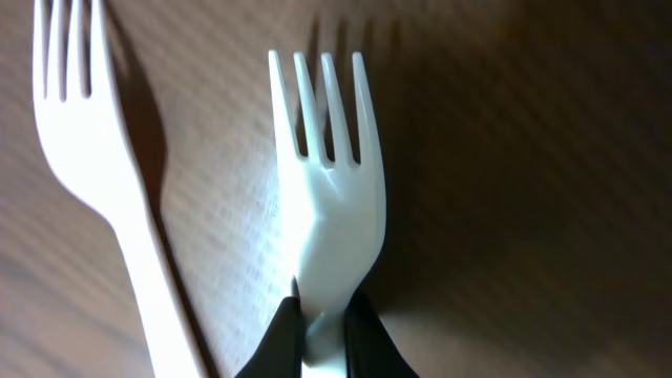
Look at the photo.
The spot at pixel (133, 312) is how far from the camera in cm? Round it.
12
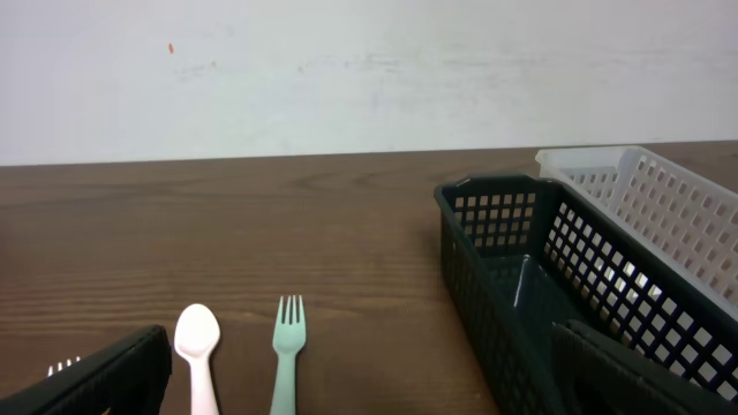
The spot at pixel (373, 191) is how far from the camera in cm? Round it.
51
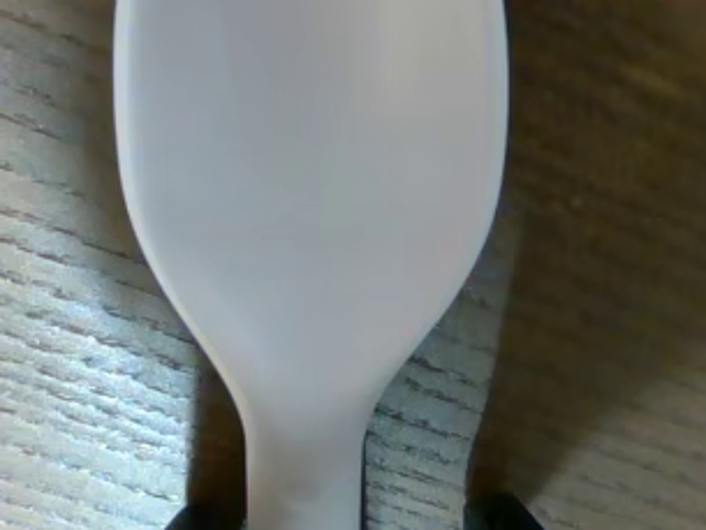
The spot at pixel (42, 498) is how far from the camera in cm? Round it.
10
